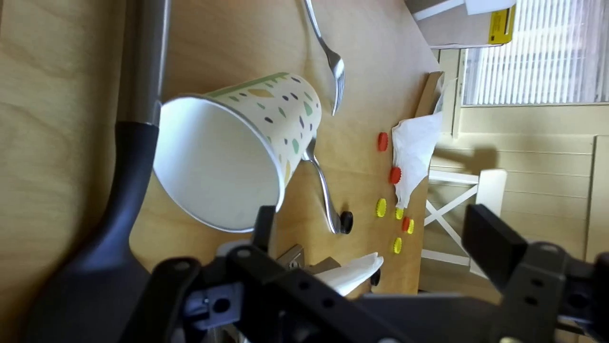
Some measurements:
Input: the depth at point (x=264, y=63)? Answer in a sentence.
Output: In camera coordinates, point (x=264, y=63) has a depth of 29.9 cm.
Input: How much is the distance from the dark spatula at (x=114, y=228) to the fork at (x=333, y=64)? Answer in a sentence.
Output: The distance of the dark spatula at (x=114, y=228) from the fork at (x=333, y=64) is about 27.3 cm.
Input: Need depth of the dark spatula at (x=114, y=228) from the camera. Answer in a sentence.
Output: The depth of the dark spatula at (x=114, y=228) is 17.9 cm.
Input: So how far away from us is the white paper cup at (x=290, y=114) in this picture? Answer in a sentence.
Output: Relative to the camera, the white paper cup at (x=290, y=114) sits at a depth of 21.1 cm.
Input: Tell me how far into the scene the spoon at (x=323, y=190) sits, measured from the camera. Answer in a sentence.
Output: Looking through the camera, the spoon at (x=323, y=190) is about 39.2 cm away.
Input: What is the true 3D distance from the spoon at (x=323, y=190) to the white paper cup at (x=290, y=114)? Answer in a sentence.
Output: distance from the spoon at (x=323, y=190) to the white paper cup at (x=290, y=114) is roughly 19.1 cm
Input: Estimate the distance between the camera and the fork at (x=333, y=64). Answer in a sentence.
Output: Along the camera's viewing axis, the fork at (x=333, y=64) is 37.2 cm out.
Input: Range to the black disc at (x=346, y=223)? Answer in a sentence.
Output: The depth at the black disc at (x=346, y=223) is 45.5 cm.
